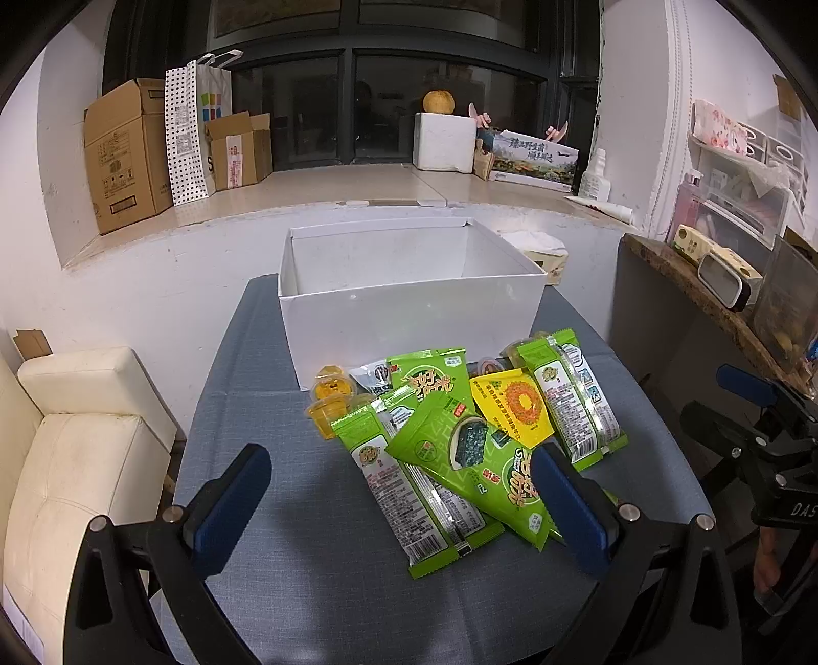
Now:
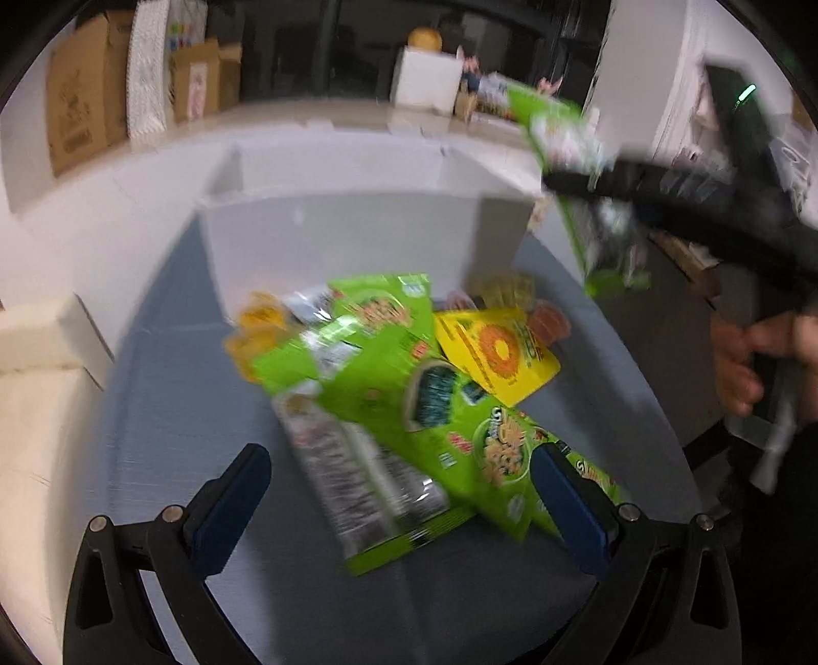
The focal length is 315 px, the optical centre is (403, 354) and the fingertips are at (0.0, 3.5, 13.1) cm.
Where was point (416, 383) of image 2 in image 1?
[457, 435]
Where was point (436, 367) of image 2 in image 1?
[472, 422]
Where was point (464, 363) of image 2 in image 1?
[494, 415]
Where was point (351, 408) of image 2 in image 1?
[409, 455]
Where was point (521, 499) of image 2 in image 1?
[539, 516]
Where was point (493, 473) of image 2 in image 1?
[517, 497]
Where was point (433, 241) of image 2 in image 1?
[466, 317]
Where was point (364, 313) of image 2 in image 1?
[415, 382]
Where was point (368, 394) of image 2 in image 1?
[421, 444]
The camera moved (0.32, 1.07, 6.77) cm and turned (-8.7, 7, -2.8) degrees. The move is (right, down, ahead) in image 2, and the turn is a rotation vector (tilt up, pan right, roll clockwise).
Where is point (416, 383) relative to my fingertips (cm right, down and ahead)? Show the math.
Match in image 1: (457, 435)
Lens distortion: small
With the camera's turn undone = (457, 435) rotated by (8.7, -7, 2.8) degrees = (414, 386)
Disparity in y = 386 − 383 = 3 px, too small to triangulate
Depth by eye ≈ 17.9 cm
Right of the camera = (x − centre x) × depth / focal length = (416 − 403) × 17.9 / 315 = 0.7 cm
Down from the camera = (y − centre y) × depth / focal length = (383 − 354) × 17.9 / 315 = 1.6 cm
Offset = (right, down, depth) − fingertips = (0.7, 1.6, 17.9) − (0.0, 3.5, 13.1) = (0.7, -1.9, 4.8) cm
Would the fingertips close on that exact spot? no
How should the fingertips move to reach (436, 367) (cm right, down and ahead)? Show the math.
Match in image 1: (472, 422)
Lens distortion: small
With the camera's turn undone = (472, 422) rotated by (8.7, -7, 2.8) degrees = (429, 375)
Disparity in y = 375 − 367 = 8 px, too small to triangulate
Depth by eye ≈ 19.0 cm
Right of the camera = (x − centre x) × depth / focal length = (436 − 403) × 19.0 / 315 = 2.0 cm
Down from the camera = (y − centre y) × depth / focal length = (367 − 354) × 19.0 / 315 = 0.8 cm
Offset = (right, down, depth) − fingertips = (2.0, 0.8, 19.0) − (0.0, 3.5, 13.1) = (2.0, -2.7, 5.9) cm
Would the fingertips close on that exact spot? no
